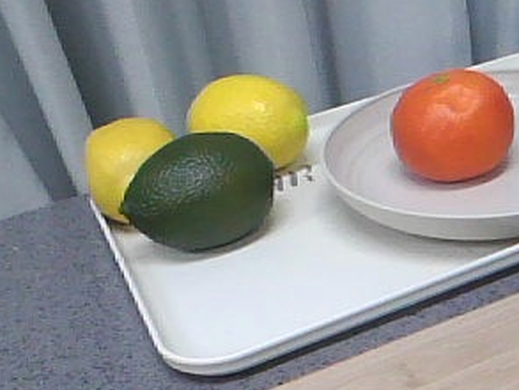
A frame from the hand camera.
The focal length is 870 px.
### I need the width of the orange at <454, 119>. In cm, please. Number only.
7

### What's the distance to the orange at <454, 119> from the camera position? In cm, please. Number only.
48

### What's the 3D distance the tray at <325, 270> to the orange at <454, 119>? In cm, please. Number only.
11

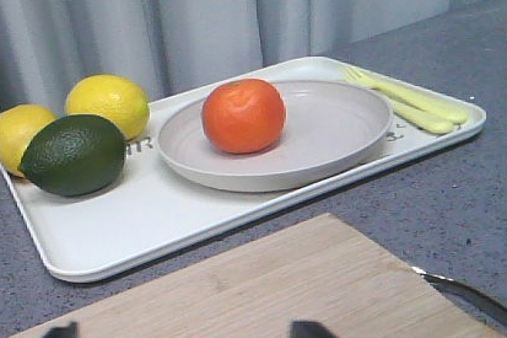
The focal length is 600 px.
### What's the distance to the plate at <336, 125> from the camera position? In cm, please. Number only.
55

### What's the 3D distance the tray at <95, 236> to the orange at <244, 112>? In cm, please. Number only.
16

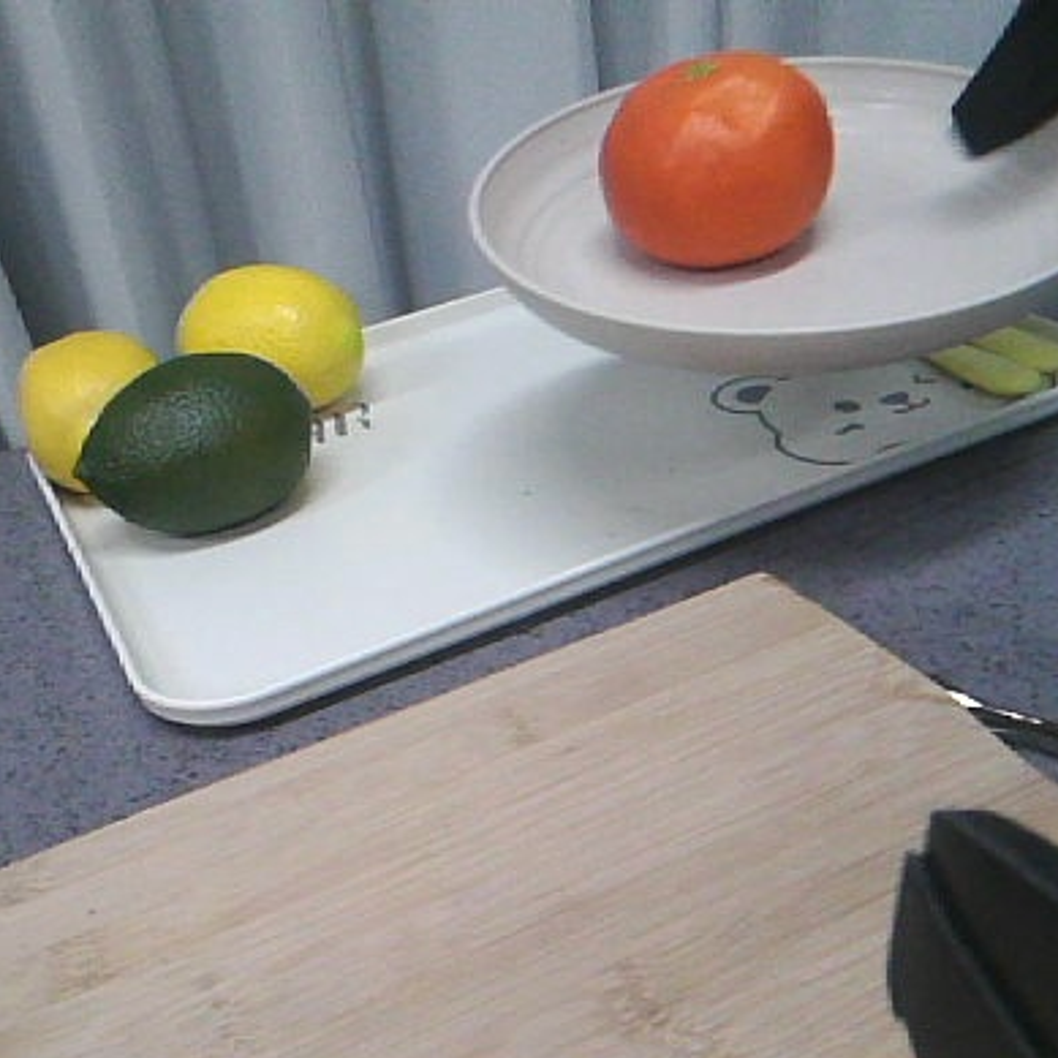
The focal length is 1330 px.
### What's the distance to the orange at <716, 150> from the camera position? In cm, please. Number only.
39

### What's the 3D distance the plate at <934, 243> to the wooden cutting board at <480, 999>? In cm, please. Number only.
28

